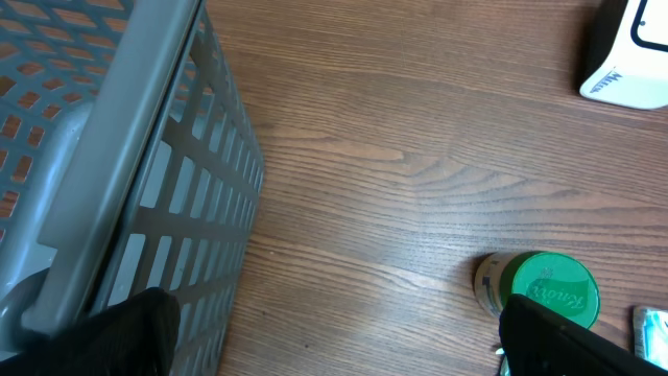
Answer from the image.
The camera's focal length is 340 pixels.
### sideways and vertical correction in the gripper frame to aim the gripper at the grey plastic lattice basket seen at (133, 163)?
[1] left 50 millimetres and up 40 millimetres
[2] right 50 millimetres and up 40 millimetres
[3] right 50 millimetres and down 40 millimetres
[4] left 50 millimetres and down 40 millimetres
1

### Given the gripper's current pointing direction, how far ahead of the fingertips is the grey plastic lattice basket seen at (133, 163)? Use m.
0.009 metres

